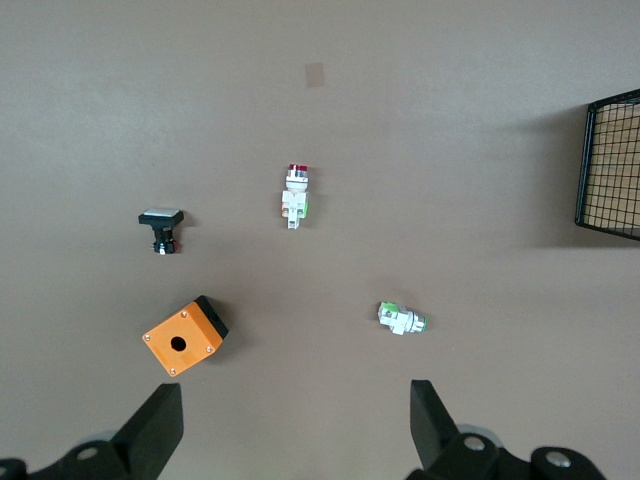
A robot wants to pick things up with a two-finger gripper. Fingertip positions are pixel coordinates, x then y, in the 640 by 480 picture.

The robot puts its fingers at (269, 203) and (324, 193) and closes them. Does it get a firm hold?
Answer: Yes

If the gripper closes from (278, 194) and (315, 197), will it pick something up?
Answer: Yes

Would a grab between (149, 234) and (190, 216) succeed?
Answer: Yes

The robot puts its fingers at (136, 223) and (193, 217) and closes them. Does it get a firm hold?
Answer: Yes

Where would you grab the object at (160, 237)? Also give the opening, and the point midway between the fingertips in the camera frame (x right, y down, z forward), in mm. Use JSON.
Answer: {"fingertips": [[134, 214], [191, 232]], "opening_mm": 86, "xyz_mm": [-226, -30, 547]}

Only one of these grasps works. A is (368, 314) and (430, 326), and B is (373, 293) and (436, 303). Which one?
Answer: A

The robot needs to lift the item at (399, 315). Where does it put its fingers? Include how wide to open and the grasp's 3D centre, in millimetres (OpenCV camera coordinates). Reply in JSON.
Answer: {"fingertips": [[369, 314], [431, 320]], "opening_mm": 87, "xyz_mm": [110, 104, 551]}

